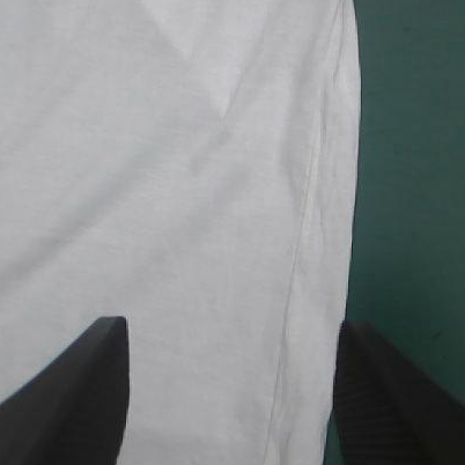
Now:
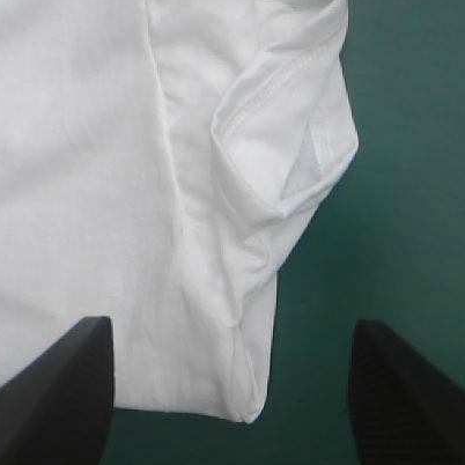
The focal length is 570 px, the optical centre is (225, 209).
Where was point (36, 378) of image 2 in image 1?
on the gripper
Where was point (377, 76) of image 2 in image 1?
[410, 74]
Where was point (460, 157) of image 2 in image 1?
out of view
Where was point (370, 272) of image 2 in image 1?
[414, 245]
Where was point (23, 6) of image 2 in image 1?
[116, 38]
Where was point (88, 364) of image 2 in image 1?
on the gripper
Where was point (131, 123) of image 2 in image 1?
[199, 122]
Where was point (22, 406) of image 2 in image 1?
on the gripper
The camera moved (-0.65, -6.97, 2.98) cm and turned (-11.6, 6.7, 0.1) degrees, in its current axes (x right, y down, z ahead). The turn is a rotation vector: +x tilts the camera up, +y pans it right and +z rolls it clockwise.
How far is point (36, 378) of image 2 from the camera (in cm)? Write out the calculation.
Same point in image 1: it moves with the camera, so can't triangulate
Estimated depth ≈ 9.1 cm
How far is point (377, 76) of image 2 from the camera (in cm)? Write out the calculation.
Same point in image 1: (410, 74)
Lens distortion: small
Without the rotation = (410, 74) rotated by (11.6, -6.7, -0.1) degrees = (349, -50)
Parallax in y = -50 - 76 = -126 px
Pixels from centre = -50 - 209 = -259 px
Depth = (focal length · move down - pixels from centre · move ahead) / parallax = (570 · (-6.97) - (-259) · 2.98) / (-126) = (-3972.9 - (-771.82)) / (-126) = -3201.08 / (-126) = 25.4 cm
